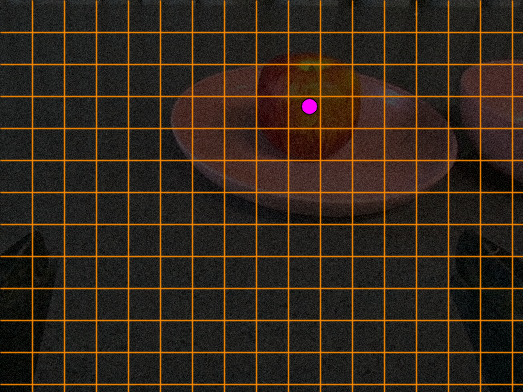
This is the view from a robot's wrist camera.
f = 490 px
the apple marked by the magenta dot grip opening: 68 mm
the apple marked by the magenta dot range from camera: 302 mm
